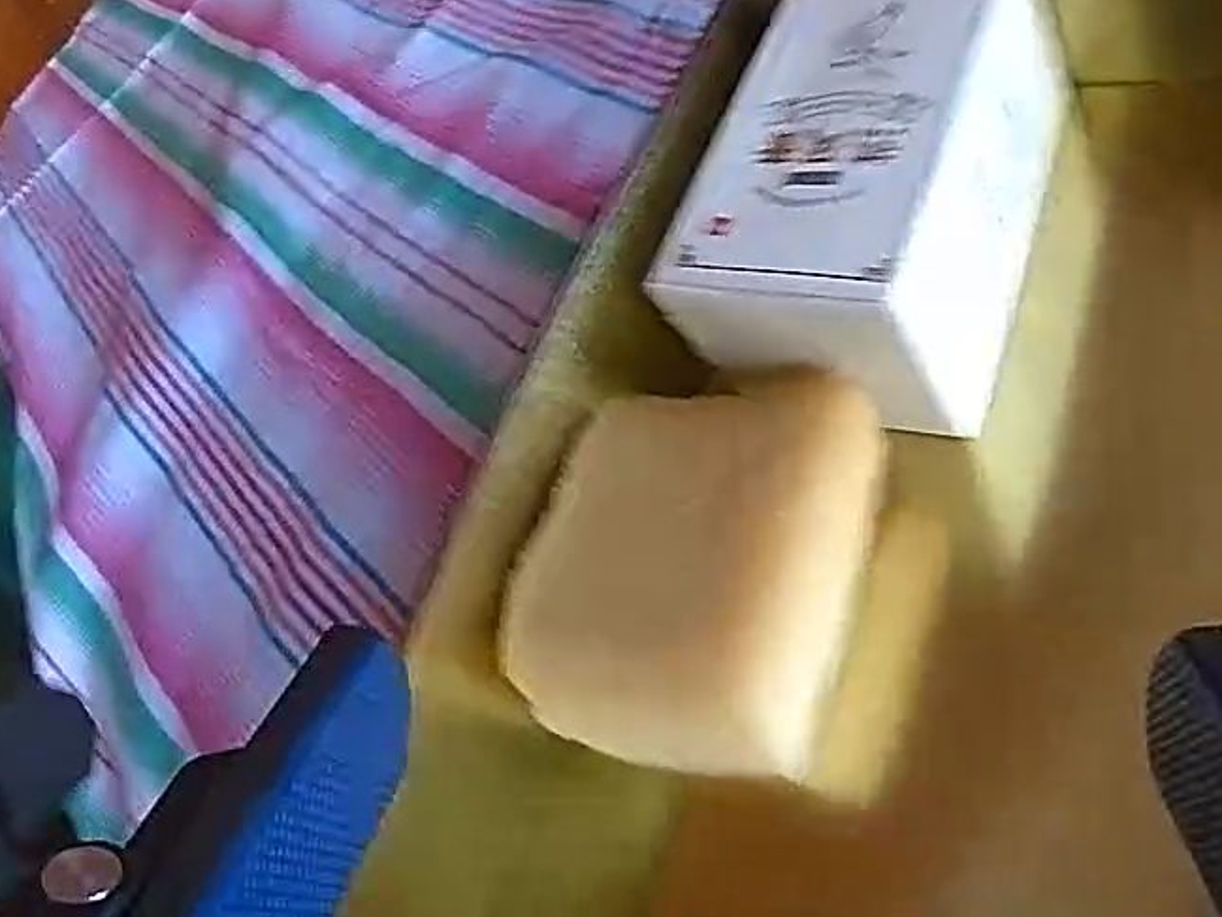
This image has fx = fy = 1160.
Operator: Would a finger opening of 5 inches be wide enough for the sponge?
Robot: Yes
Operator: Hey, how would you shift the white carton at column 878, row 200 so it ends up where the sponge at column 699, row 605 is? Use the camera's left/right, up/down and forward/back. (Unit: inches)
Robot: Left 1.2 inches; down 2.7 inches; back 0.6 inches
